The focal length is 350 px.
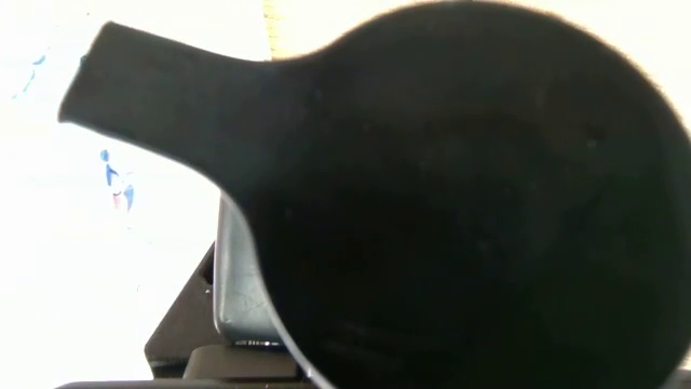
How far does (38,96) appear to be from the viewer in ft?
0.807

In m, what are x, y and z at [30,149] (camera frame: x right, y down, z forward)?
(-0.231, -0.032, 0.257)

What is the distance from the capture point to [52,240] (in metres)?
0.279

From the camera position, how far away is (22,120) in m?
0.250

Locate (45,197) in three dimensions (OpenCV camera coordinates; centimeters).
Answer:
(-22.9, 0.3, 26.8)

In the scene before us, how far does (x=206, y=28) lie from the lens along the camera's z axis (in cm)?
23.3

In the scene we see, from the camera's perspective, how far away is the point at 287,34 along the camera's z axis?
0.747ft

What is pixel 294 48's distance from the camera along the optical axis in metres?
0.231

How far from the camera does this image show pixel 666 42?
0.677 ft

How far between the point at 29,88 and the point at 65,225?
103mm

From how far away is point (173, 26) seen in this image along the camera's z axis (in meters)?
0.236

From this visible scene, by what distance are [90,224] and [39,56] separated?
12.2 centimetres

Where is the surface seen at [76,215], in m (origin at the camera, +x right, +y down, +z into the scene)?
(-0.208, 0.017, 0.271)

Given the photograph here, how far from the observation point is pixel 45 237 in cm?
27.8
